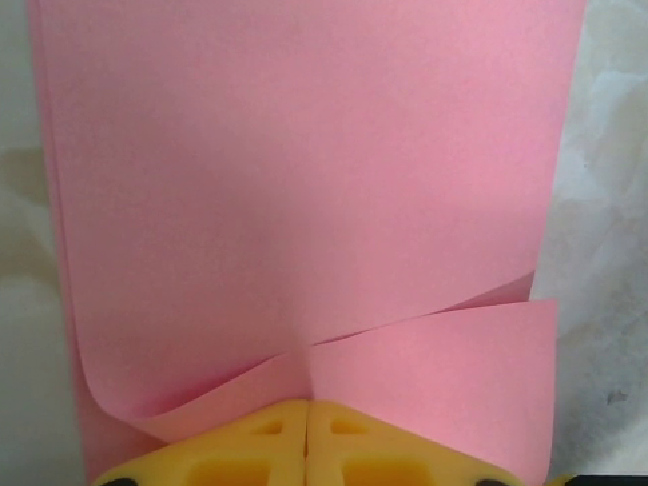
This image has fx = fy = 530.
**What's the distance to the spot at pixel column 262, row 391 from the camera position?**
Roughly 0.086 metres

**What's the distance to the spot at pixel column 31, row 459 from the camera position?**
Roughly 0.068 metres

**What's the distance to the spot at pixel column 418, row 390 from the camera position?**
Roughly 0.110 metres

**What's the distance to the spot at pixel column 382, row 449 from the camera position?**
Roughly 0.073 metres

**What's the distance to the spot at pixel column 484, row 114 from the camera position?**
Roughly 0.096 metres

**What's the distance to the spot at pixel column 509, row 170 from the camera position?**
Roughly 0.105 metres

